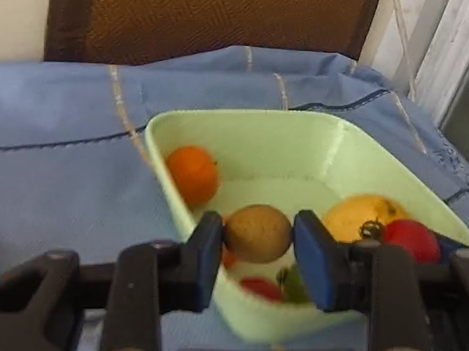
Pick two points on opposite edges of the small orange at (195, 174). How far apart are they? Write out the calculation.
Actual size ≈ 3.9 cm
Endpoints: (181, 146), (209, 201)
Apparent size = √((209 - 181)² + (201 - 146)²) = 62 px
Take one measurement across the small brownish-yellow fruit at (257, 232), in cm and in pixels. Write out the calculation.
Actual size ≈ 1.9 cm
Endpoints: (256, 262), (259, 204)
Apparent size = √((259 - 256)² + (262 - 204)²) = 58 px
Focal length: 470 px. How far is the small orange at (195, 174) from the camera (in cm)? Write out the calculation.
Distance = focal length · actual size / apparent size = 470 · 3.9 / 62 = 29.6 cm
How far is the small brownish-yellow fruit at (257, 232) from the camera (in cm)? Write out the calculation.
Distance = focal length · actual size / apparent size = 470 · 1.9 / 58 = 15.4 cm
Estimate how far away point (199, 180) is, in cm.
28.3
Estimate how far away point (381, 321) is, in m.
0.07
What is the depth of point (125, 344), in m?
0.06
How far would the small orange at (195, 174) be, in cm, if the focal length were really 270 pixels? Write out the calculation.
Distance = focal length · actual size / apparent size = 270 · 3.9 / 62 = 17.0 cm
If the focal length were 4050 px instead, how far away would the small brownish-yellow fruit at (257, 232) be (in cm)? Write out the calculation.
Distance = focal length · actual size / apparent size = 4050 · 1.9 / 58 = 132.7 cm
